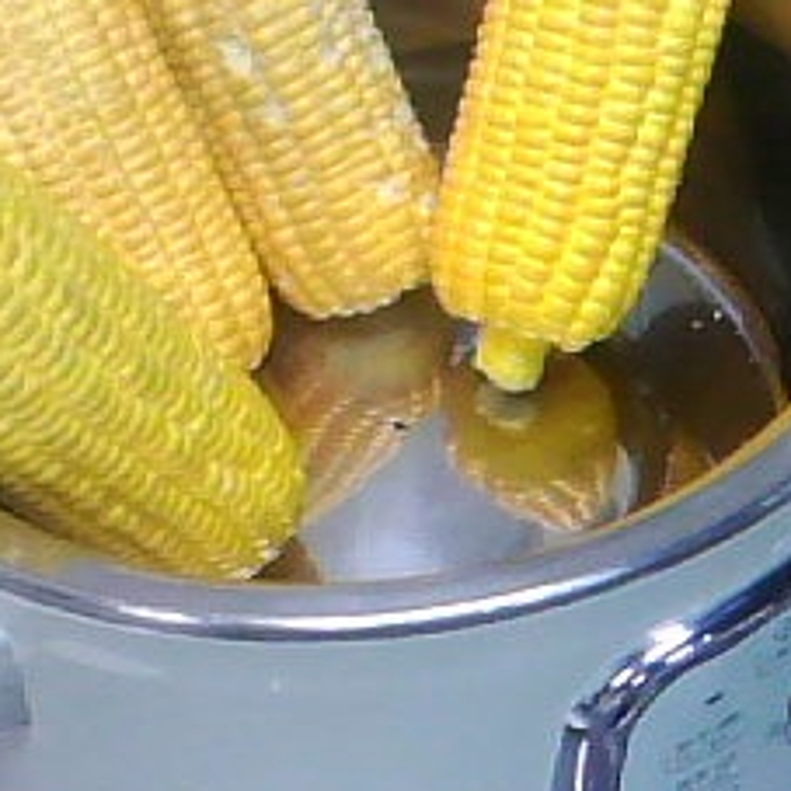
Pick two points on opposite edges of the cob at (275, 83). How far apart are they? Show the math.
Real size ~ 4.2 cm
Edge pixels: (204, 113), (381, 39)
Size in the image = sqrt((381 - 204)**2 + (113 - 39)**2) = 192 px
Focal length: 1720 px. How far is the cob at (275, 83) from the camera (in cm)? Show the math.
Distance = focal length * real size / size in the image = 1720 * 4.2 / 192 = 37.6 cm
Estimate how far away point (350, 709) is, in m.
0.276
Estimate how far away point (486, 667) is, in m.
0.272
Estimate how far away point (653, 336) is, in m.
0.420
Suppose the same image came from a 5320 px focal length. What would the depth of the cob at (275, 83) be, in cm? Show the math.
Distance = focal length * real size / size in the image = 5320 * 4.2 / 192 = 116.4 cm
